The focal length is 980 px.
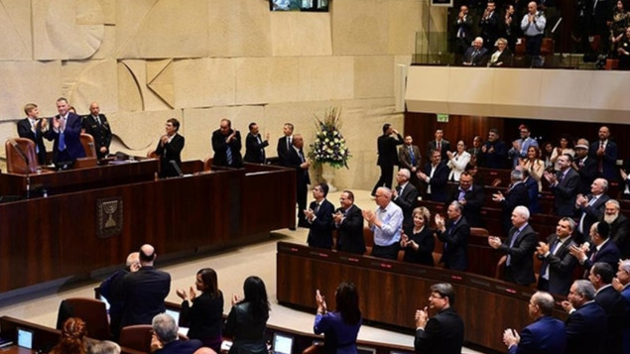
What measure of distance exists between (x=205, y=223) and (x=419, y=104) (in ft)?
26.8

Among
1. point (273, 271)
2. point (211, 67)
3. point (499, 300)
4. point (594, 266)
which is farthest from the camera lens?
point (211, 67)

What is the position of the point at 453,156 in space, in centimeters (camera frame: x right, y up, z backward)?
(225, 34, -1596)

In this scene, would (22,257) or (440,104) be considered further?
(440,104)

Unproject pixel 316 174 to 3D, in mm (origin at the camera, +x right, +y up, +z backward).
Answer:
(40, 59, -19755)

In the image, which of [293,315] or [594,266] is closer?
[594,266]

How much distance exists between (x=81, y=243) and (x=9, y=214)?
1145 mm

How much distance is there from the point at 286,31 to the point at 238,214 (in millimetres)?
5608

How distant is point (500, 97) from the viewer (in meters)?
19.4

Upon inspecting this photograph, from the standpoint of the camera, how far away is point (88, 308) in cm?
844

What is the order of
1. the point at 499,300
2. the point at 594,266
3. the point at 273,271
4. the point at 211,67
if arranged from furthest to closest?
the point at 211,67, the point at 273,271, the point at 499,300, the point at 594,266

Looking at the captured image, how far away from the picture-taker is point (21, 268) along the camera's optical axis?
37.6 ft

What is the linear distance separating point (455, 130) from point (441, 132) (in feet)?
14.0

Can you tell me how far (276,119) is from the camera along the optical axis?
61.6ft

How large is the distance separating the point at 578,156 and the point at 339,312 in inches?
352

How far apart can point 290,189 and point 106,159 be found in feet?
10.1

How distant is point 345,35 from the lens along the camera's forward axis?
65.3ft

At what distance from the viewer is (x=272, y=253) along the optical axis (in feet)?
46.8

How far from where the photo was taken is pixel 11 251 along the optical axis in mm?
11330

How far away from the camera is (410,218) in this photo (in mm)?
11936

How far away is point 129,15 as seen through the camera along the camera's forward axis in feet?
52.8

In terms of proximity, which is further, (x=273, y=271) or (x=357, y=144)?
(x=357, y=144)

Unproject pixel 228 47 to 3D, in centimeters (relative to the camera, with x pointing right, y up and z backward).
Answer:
(-155, 233, -1773)
